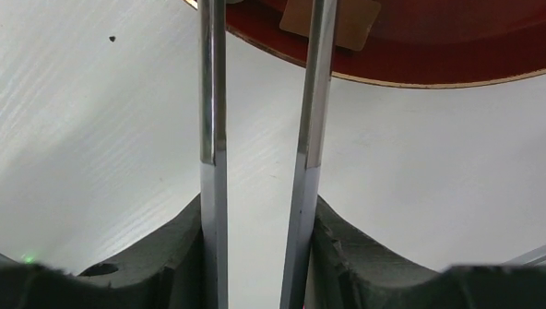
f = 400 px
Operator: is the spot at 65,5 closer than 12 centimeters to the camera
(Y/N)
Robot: N
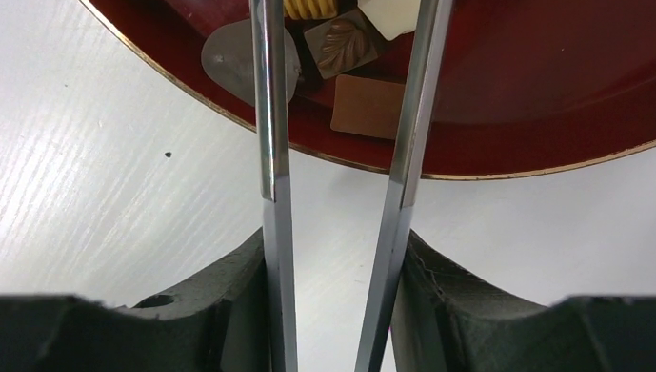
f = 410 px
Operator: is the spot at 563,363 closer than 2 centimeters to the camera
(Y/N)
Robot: N
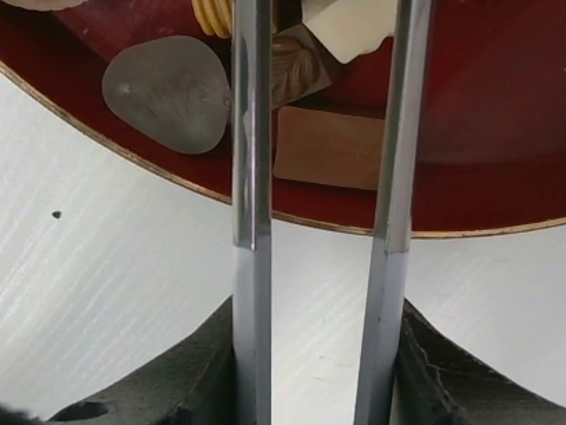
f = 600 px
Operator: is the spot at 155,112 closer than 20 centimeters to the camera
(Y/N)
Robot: Y
